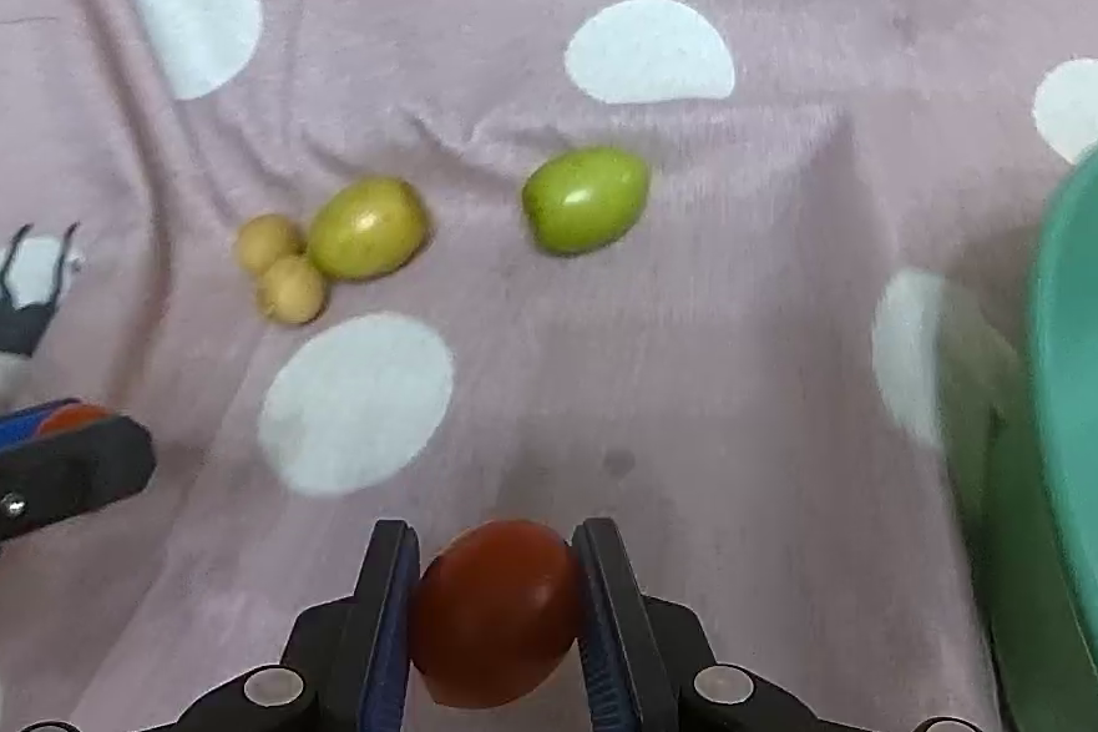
Query: What's the z-distance of the green fruit at pixel (585, 195) from the camera?
Result: 25.0 centimetres
Query: What's the z-distance of the yellow-green fruit at pixel (266, 240) from the camera?
Result: 29.0 centimetres
Query: What's the green fruit at pixel (585, 195)'s width?
Result: 4.4 centimetres
Query: Tell me how far it is between the green fruit at pixel (585, 195) and the yellow-green fruit at pixel (266, 240).
Result: 12.6 centimetres
